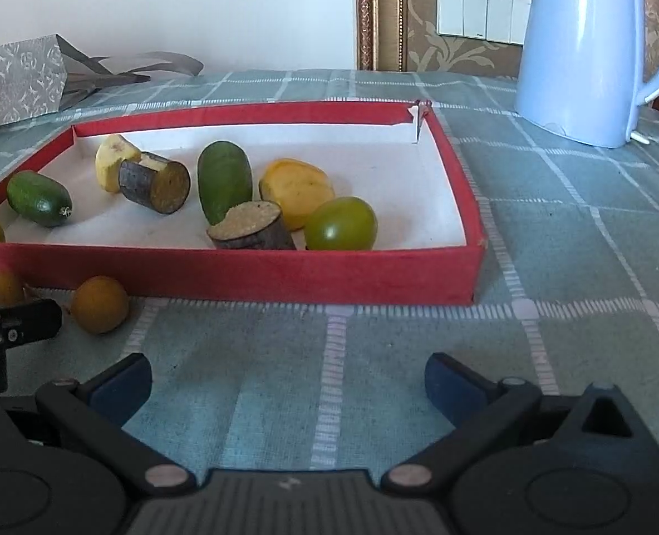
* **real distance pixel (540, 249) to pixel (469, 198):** 66 millimeters.
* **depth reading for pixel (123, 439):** 63 millimeters.
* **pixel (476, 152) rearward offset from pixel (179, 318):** 148 millimeters.
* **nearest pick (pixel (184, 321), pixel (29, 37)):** Pixel (184, 321).
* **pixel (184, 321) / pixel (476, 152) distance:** 273 millimeters.
